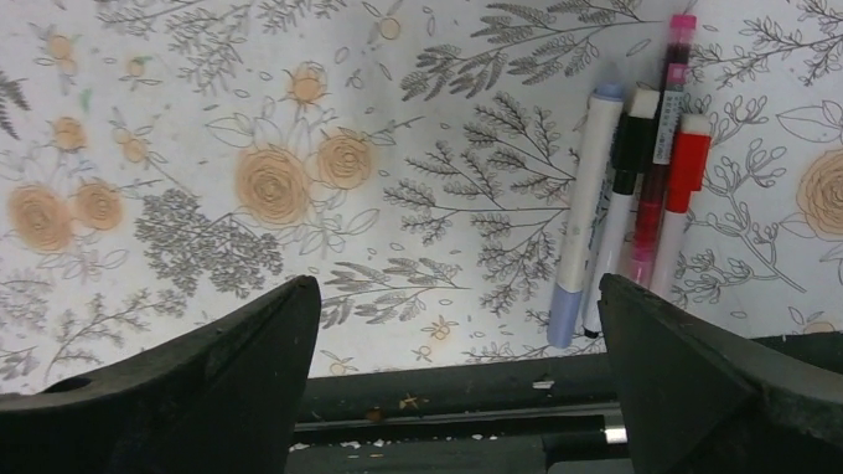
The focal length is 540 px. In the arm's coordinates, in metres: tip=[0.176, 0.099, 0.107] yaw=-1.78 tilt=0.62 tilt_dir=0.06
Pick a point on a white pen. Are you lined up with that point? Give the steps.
White pen: pixel (608, 98)
Where the gripper would land if lowered straight down: (502, 199)
Gap right in the image ≈ 0.044 m
Gap up in the image ≈ 0.047 m
Image right, in the arm's axes = (cos(yaw), sin(yaw)) = (cos(-1.78), sin(-1.78)) = (-0.208, -0.978)
Image up, in the arm's axes = (-sin(yaw), cos(yaw)) = (0.978, -0.208)
Move = gap right × image right + gap up × image up = 0.044 × (-0.208, -0.978) + 0.047 × (0.978, -0.208) = (0.037, -0.053) m
Goal = tip + move = (0.176, 0.099) + (0.037, -0.053) = (0.213, 0.046) m
Distance to move = √(0.037² + (-0.053)²) = 0.065 m
Lined up (within 0.02 m)? 0.065 ≥ 0.02, so no
